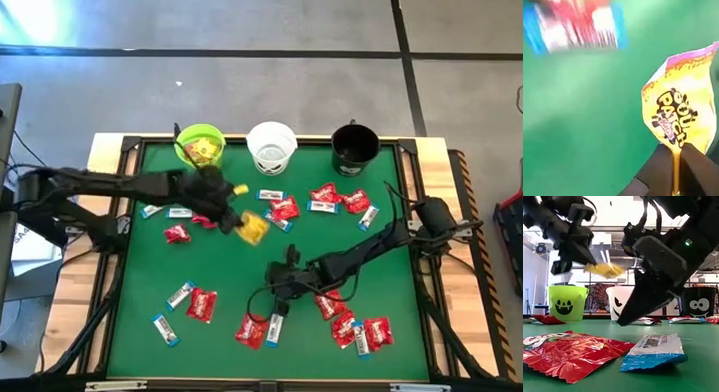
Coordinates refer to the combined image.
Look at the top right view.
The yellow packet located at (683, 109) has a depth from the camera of 0.101m.
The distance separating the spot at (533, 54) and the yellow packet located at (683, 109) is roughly 0.161m.
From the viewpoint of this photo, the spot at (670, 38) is 0.312m away.
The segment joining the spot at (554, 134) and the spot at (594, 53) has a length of 0.085m.
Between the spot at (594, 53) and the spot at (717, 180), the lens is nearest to the spot at (717, 180).
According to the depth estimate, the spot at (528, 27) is 0.225m from the camera.
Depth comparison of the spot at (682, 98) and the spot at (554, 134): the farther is the spot at (554, 134).
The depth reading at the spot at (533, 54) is 0.224m.
